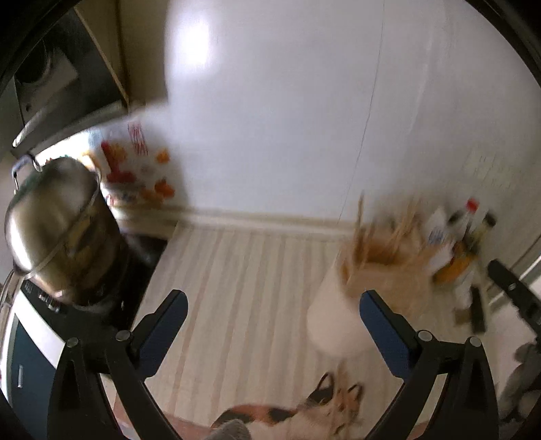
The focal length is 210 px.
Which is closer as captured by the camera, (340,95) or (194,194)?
(340,95)

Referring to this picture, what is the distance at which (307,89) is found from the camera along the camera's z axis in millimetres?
281

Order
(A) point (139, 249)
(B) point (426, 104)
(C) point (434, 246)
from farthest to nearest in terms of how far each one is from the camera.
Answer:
(A) point (139, 249) > (C) point (434, 246) > (B) point (426, 104)

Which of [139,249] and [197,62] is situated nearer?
[197,62]

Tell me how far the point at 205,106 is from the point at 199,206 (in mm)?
259

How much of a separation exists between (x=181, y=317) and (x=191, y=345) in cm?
31.8

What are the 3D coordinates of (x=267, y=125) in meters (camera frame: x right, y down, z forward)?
(-0.006, -0.166, 0.337)

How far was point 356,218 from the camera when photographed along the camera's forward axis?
461 millimetres

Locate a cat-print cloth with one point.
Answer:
(305, 415)

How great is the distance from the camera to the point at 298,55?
23.9 centimetres

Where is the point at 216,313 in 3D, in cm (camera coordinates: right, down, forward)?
(-10.9, 18.7, 37.5)

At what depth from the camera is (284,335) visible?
35.0 centimetres

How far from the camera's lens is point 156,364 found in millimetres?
60

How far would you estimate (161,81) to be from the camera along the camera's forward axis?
276 mm

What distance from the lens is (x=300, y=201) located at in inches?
17.84

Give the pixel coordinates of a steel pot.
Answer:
(56, 223)

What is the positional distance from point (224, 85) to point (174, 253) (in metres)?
0.393

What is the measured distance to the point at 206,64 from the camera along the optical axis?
258mm

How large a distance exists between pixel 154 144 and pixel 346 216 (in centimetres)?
46.6
